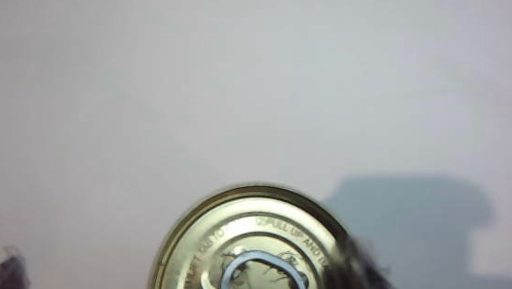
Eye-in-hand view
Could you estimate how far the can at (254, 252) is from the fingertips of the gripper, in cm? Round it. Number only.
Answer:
2
